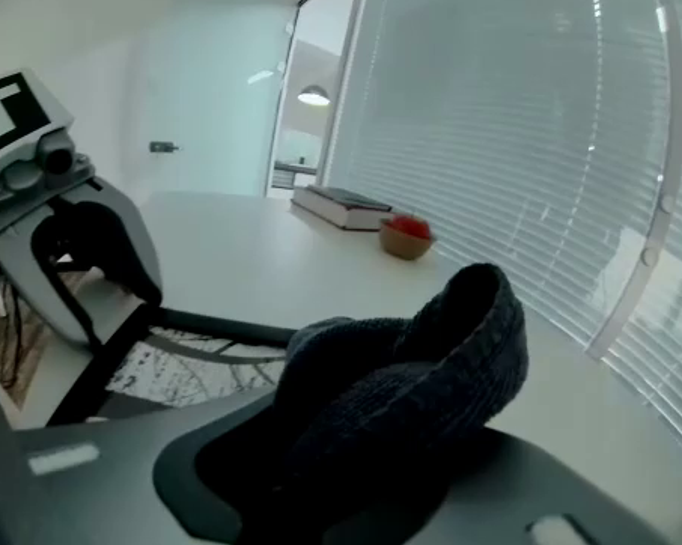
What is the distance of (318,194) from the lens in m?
0.561

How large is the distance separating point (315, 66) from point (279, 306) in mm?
3016

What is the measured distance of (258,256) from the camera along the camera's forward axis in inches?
10.90

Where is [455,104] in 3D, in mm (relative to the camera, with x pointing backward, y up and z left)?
(-506, 441, -314)

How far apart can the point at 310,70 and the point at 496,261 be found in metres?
2.841

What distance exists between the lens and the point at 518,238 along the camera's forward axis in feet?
1.427

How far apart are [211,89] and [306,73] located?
4.672ft

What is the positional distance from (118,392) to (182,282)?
0.415 feet

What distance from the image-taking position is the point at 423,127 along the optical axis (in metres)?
0.595

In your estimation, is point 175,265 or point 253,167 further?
point 253,167

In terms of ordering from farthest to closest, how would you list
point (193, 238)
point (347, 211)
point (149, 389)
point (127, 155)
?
point (127, 155), point (347, 211), point (193, 238), point (149, 389)

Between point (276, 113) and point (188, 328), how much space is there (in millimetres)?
1875

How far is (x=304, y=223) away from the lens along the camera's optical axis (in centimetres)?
47.8

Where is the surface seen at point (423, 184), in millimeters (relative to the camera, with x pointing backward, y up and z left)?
(-622, 250, -239)

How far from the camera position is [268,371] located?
0.126 meters

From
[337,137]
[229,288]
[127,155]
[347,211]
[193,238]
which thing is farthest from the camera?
[127,155]

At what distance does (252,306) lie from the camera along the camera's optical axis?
185 mm

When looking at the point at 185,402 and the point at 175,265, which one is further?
the point at 175,265

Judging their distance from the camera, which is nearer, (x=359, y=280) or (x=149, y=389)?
(x=149, y=389)

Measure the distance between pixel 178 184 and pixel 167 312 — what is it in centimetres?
173.1

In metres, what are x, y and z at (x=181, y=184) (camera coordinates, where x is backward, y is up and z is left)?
(-1.350, 0.655, 1.134)

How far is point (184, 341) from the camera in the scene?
0.118 metres

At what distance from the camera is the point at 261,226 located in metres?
0.395
